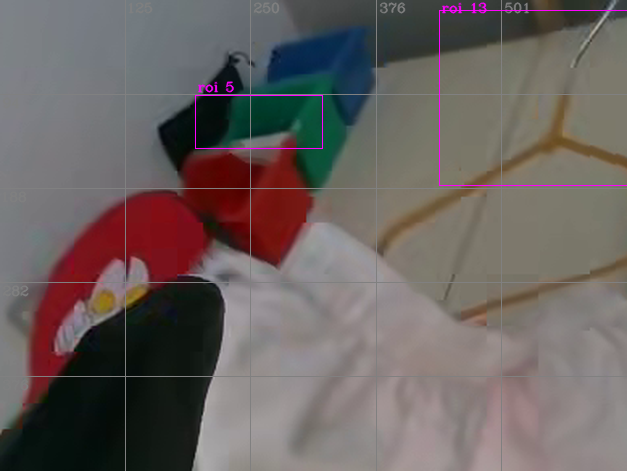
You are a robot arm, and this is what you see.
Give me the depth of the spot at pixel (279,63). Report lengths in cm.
92.3 cm
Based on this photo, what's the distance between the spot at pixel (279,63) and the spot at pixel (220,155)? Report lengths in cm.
23.7 cm
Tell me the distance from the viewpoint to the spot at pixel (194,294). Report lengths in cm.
9.6 cm
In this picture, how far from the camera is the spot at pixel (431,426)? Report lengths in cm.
36.8 cm
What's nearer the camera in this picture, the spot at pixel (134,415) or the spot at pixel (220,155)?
the spot at pixel (134,415)
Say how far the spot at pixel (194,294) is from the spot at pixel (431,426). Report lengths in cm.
30.4 cm
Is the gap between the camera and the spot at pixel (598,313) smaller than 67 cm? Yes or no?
yes
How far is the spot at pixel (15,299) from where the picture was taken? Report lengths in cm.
65.0 cm
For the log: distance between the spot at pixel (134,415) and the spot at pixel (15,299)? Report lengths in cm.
63.8 cm
